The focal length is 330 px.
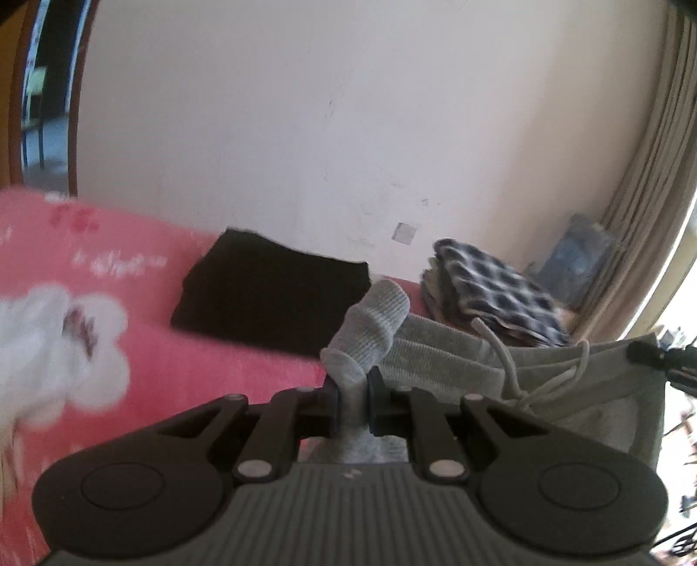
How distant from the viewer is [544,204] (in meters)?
1.25

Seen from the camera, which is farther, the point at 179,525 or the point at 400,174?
the point at 400,174

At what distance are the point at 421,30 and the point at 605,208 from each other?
1186 millimetres

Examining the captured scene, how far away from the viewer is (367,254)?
1436 mm

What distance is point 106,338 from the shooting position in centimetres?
33.4

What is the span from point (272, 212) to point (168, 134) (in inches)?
23.15

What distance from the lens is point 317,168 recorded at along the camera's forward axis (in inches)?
47.67

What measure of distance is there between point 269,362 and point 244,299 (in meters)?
0.10

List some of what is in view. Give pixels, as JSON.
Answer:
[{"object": "grey garment", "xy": [440, 353]}]

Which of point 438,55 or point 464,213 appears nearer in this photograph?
point 438,55

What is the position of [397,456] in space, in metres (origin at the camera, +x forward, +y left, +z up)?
(0.135, -0.022, -0.068)

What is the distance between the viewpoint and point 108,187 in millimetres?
1191

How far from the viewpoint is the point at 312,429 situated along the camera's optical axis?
3.69 inches

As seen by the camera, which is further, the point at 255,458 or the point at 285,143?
the point at 285,143

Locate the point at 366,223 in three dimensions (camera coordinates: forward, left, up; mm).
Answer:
(1349, -71, 336)

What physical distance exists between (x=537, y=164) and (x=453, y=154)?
1.278ft

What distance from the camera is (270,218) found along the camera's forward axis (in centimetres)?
133.2

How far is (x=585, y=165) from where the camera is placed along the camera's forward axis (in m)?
1.11
